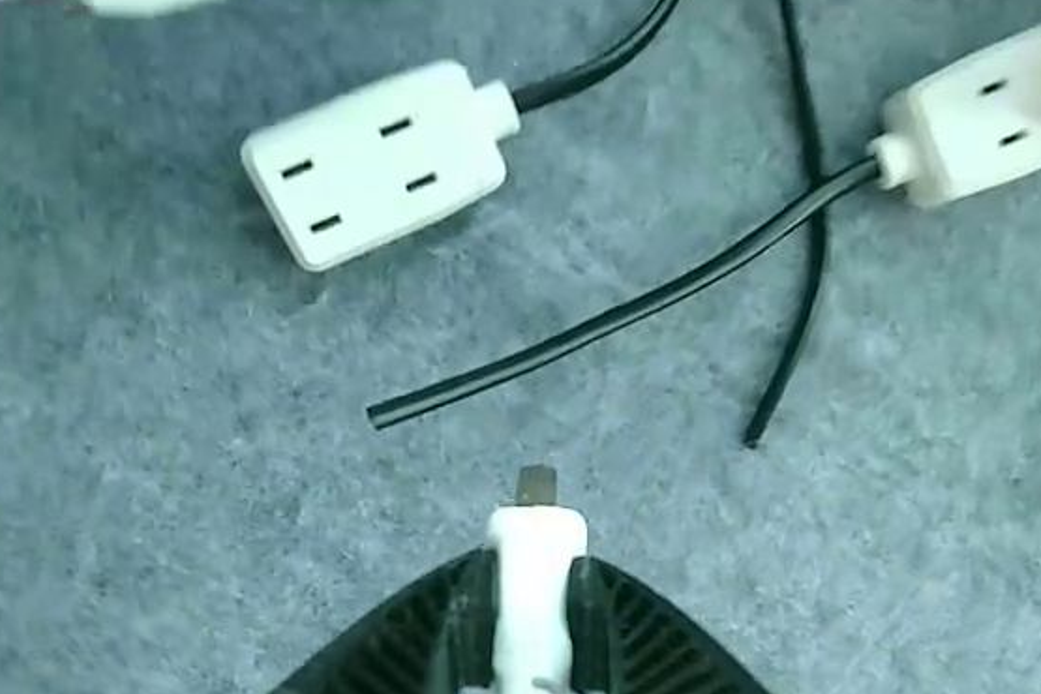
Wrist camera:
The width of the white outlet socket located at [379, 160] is 3.0 cm.
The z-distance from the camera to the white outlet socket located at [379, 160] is 16.8 cm.
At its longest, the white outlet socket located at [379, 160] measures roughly 5.3 cm.
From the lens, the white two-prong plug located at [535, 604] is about 12.1 cm away.
